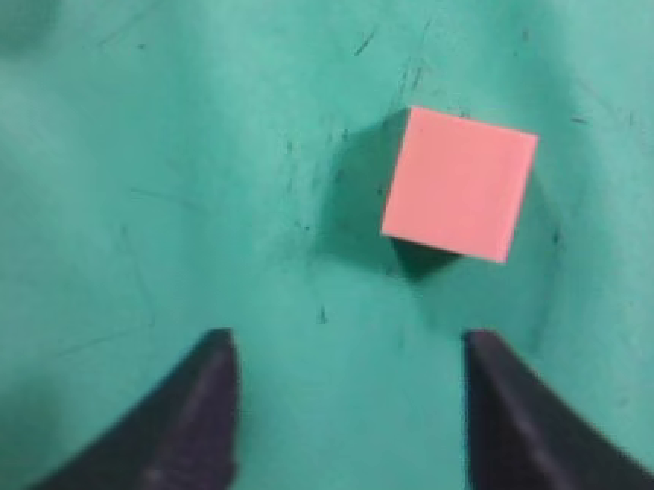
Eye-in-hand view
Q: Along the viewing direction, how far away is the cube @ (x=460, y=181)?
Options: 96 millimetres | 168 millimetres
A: 168 millimetres
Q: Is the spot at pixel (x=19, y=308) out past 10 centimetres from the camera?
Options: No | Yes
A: Yes
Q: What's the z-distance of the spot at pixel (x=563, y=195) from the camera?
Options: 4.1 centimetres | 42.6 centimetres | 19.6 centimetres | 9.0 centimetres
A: 19.6 centimetres
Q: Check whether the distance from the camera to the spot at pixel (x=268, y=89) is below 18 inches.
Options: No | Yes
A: Yes
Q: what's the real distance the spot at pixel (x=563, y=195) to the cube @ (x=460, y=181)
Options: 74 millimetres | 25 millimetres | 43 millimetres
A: 43 millimetres
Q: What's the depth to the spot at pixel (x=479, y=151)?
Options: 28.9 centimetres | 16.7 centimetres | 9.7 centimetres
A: 16.7 centimetres
